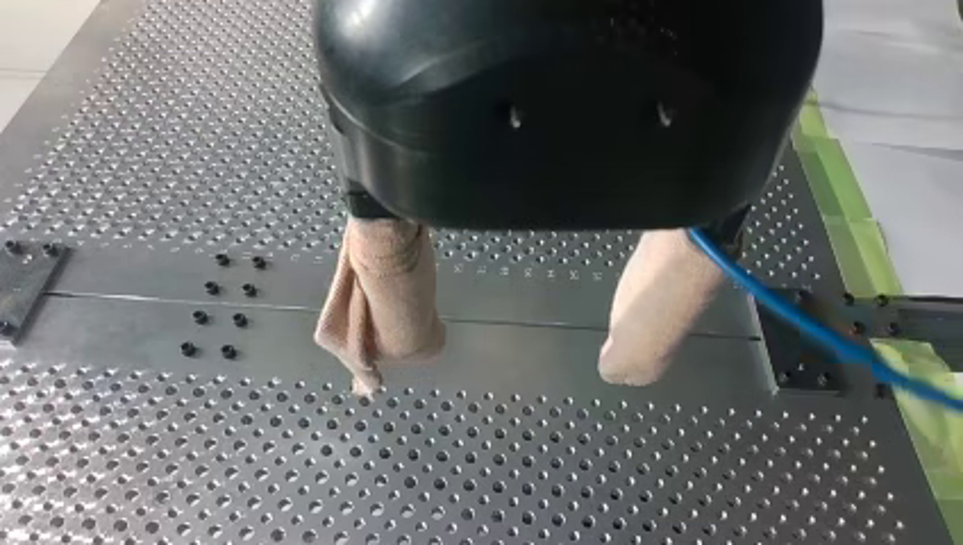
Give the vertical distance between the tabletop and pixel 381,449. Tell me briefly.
Its height is 0 mm.
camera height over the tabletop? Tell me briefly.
The camera is at 455 mm.
